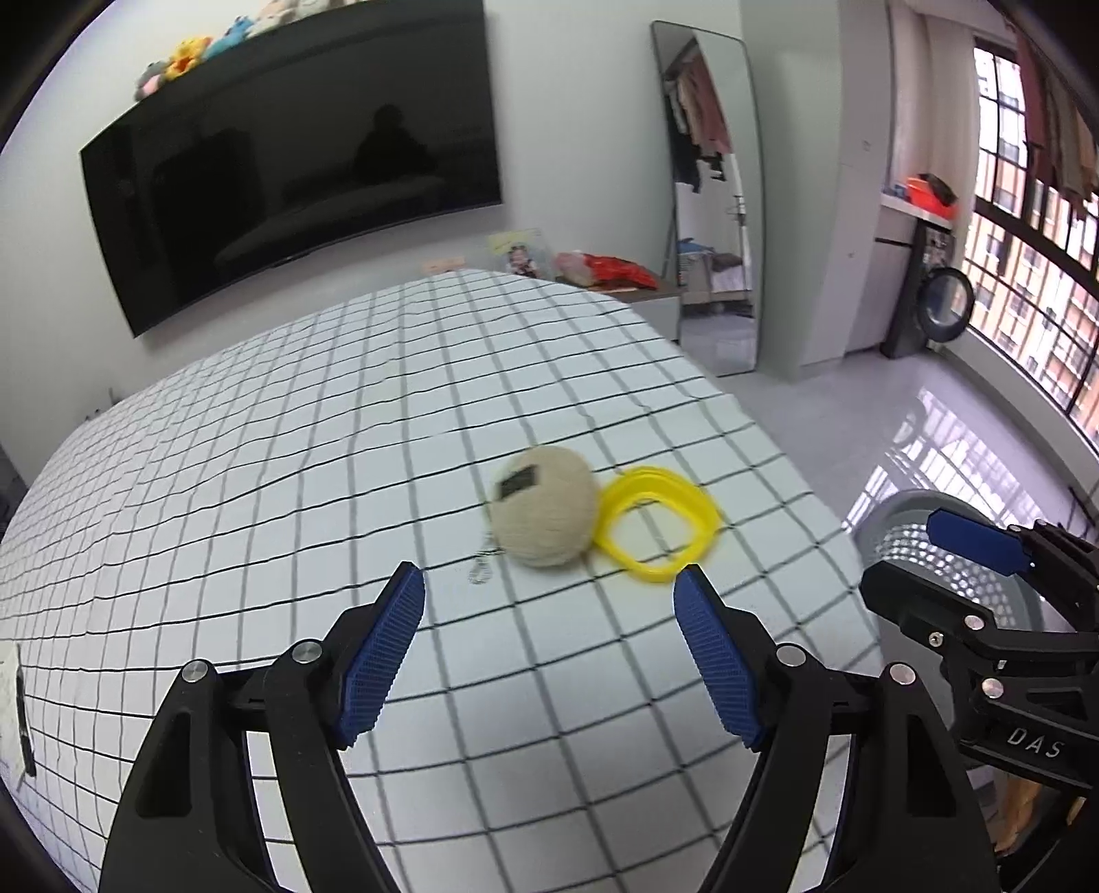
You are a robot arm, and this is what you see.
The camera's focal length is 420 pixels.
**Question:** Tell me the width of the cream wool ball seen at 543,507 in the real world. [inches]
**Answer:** 2.3 in.

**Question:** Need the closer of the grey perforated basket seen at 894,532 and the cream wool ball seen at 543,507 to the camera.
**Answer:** The cream wool ball.

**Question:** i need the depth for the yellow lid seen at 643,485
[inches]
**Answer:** 10.5 in.

